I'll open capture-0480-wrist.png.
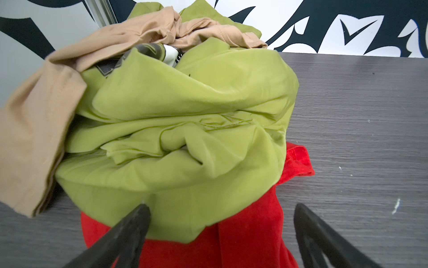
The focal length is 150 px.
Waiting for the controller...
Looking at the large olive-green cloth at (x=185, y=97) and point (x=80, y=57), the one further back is point (x=80, y=57).
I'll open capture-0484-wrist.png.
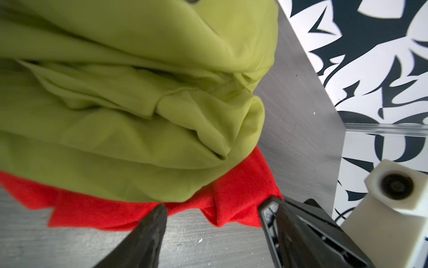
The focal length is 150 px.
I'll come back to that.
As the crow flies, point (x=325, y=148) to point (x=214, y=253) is 21.0 inches.
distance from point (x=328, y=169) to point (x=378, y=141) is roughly 12.0 inches
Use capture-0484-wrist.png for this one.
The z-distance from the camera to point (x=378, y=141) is 26.6 inches.
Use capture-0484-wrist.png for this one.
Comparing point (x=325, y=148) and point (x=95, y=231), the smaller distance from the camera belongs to point (x=95, y=231).
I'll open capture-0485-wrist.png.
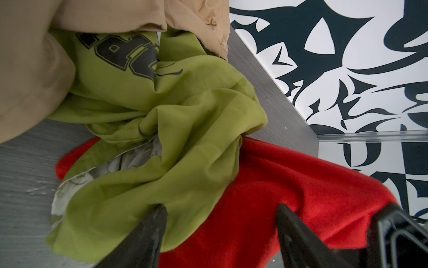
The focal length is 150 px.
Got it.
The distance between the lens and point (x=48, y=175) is 6.3 inches.
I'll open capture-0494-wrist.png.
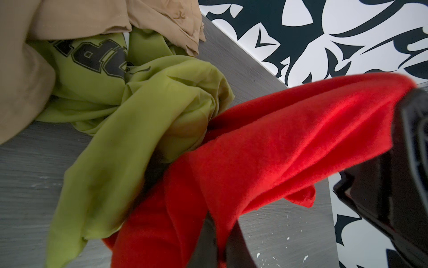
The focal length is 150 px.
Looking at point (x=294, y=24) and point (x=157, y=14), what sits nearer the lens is point (x=157, y=14).
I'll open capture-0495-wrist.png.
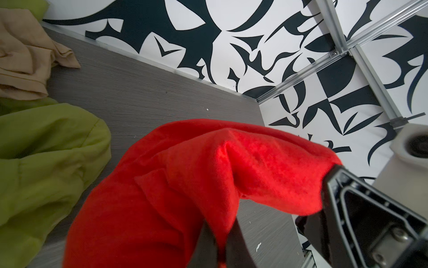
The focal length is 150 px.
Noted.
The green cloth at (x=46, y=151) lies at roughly 8.7 inches from the camera.
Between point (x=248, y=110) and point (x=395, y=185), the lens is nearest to point (x=395, y=185).
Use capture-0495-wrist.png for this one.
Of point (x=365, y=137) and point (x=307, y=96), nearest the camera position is point (x=365, y=137).
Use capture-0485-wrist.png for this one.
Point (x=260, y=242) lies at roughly 3.7 inches from the camera.
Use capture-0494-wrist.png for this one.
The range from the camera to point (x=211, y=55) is 15.2 inches.
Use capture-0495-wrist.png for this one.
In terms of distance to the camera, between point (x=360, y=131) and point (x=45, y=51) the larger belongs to point (x=360, y=131).
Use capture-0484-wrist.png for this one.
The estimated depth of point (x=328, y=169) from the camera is 23.7 inches.
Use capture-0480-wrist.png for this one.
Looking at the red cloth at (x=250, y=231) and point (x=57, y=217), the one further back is point (x=57, y=217).
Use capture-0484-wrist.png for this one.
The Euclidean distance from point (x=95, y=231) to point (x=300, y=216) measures 7.5 inches.
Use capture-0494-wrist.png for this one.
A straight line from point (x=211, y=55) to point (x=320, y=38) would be 14.1 inches long.
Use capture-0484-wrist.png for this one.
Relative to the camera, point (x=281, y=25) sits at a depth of 13.3 inches.
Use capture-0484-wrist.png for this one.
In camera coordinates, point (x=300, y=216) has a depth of 4.4 inches.
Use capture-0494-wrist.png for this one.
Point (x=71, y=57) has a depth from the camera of 5.9 inches.
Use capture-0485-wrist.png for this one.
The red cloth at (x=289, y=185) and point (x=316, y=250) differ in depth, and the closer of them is point (x=316, y=250).
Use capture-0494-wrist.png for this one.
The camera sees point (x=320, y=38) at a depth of 18.4 inches.
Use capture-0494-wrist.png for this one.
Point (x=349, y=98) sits 3.2 inches from the camera.
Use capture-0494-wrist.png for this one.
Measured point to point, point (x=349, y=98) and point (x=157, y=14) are 10.2 inches apart.
